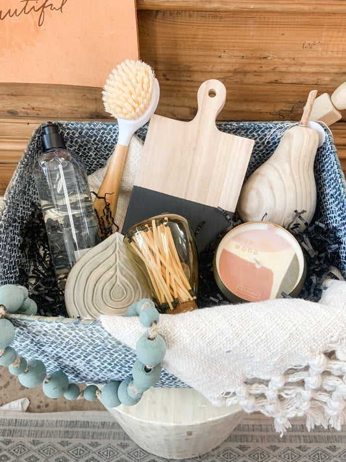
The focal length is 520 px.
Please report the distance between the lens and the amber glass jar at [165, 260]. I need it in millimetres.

Its depth is about 509 millimetres.

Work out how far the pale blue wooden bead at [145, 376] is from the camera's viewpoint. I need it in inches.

16.5 inches or so.

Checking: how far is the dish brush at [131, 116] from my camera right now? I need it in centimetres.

About 54.8 centimetres from the camera.

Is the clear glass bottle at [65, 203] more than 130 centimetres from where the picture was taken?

No.

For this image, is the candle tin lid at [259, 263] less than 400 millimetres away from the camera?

No.

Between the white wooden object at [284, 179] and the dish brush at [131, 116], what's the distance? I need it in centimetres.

Close to 17.5 centimetres.

